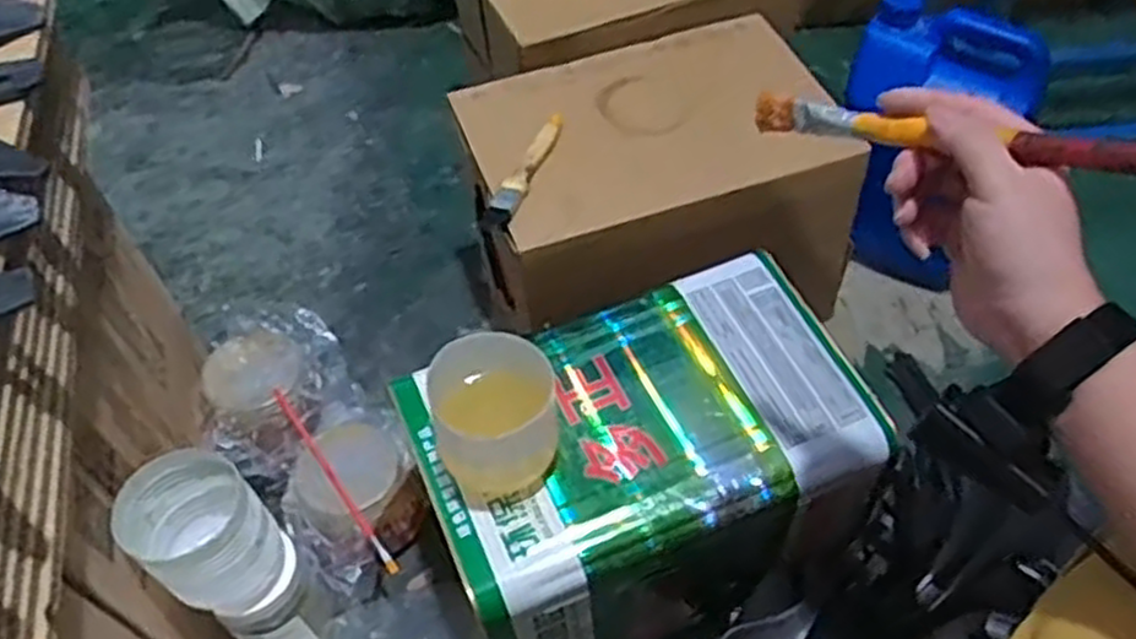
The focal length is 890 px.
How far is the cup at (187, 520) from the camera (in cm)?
69.0
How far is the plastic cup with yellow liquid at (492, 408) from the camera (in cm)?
64.0
